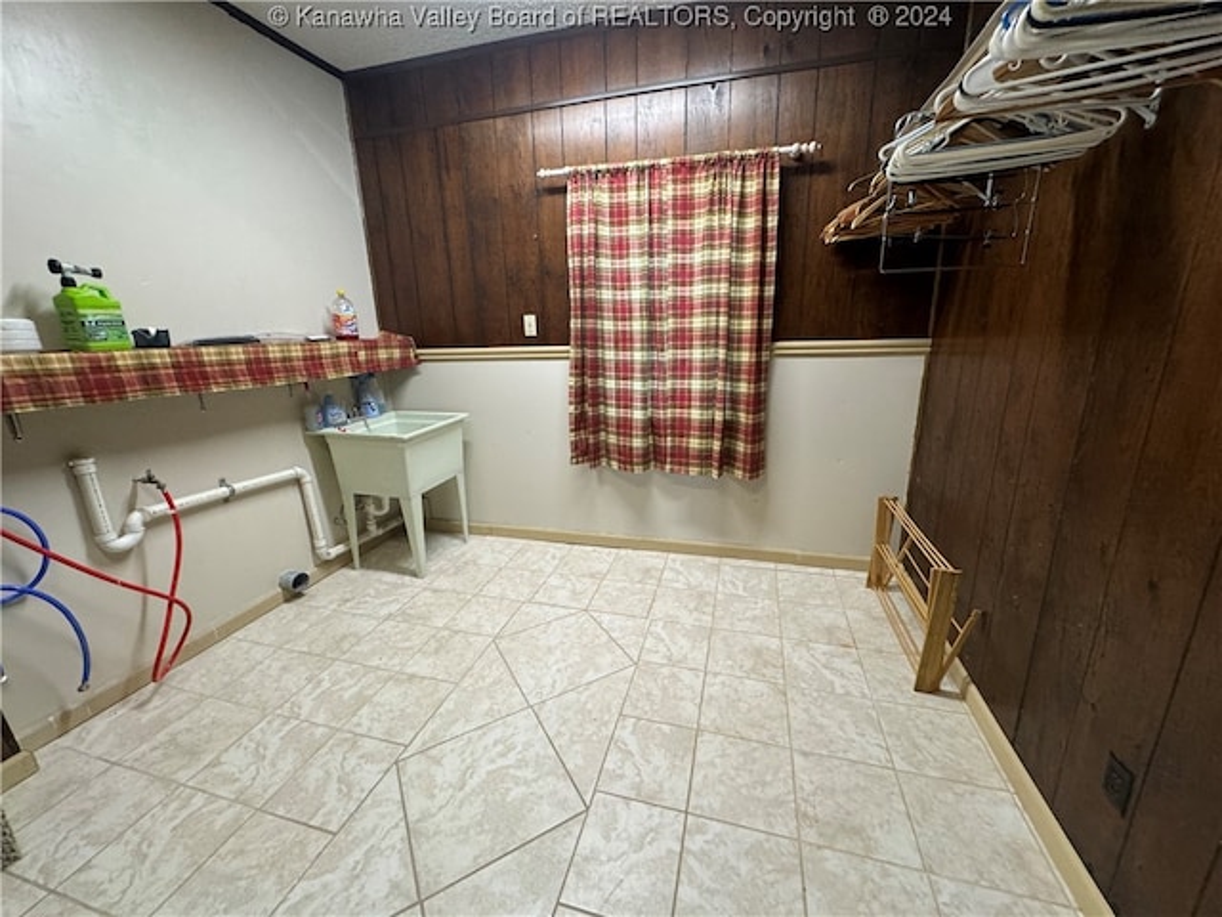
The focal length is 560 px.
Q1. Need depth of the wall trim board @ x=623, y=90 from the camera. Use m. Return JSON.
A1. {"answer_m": 2.7}

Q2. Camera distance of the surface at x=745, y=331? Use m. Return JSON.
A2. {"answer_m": 2.8}

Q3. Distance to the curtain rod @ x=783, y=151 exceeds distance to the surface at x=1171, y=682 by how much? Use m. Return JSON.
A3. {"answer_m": 1.2}

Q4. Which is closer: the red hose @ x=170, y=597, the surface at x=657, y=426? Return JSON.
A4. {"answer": "red hose @ x=170, y=597"}

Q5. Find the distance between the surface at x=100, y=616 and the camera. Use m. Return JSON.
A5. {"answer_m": 2.1}

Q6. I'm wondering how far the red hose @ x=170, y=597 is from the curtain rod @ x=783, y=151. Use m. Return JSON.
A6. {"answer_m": 3.3}

